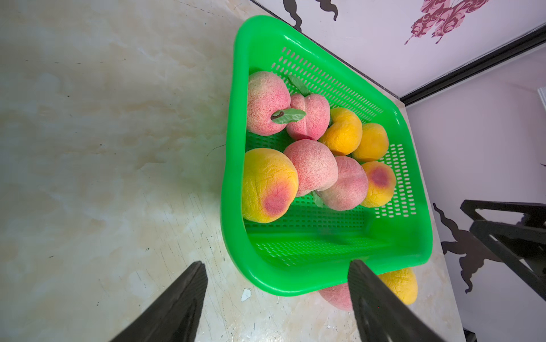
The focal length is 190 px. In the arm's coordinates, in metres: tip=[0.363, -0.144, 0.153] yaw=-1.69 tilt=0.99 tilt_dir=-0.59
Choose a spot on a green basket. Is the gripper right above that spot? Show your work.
Green basket: at (293, 254)
Spot straight below the gripper: (238, 265)
Error right in the image ≈ 0.075 m
Error up in the image ≈ 0.003 m
Image right, in the arm's axes = (cos(yaw), sin(yaw)) = (cos(-1.69), sin(-1.69)) = (-0.119, -0.993)
Image up, in the arm's axes = (-sin(yaw), cos(yaw)) = (0.993, -0.119)
Move = error right * image right + error up * image up = 0.075 * (-0.119, -0.993) + 0.003 * (0.993, -0.119) = (-0.006, -0.075) m
Target = tip + move = (0.363, -0.144) + (-0.006, -0.075) = (0.357, -0.219) m
Distance to move = sqrt((-0.006)^2 + (-0.075)^2) = 0.075 m
Lined up (within 0.02 m)? 0.075 >= 0.02, so no
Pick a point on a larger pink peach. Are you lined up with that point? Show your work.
Larger pink peach: at (268, 90)
Spot straight below the gripper: (238, 265)
Error right in the image ≈ 0.032 m
Error up in the image ≈ 0.163 m
Image right, in the arm's axes = (cos(yaw), sin(yaw)) = (cos(-1.69), sin(-1.69)) = (-0.119, -0.993)
Image up, in the arm's axes = (-sin(yaw), cos(yaw)) = (0.993, -0.119)
Move = error right * image right + error up * image up = 0.032 * (-0.119, -0.993) + 0.163 * (0.993, -0.119) = (0.158, -0.051) m
Target = tip + move = (0.363, -0.144) + (0.158, -0.051) = (0.521, -0.195) m
Distance to move = sqrt(0.158^2 + (-0.051)^2) = 0.166 m
Lined up (within 0.02 m)? 0.166 >= 0.02, so no
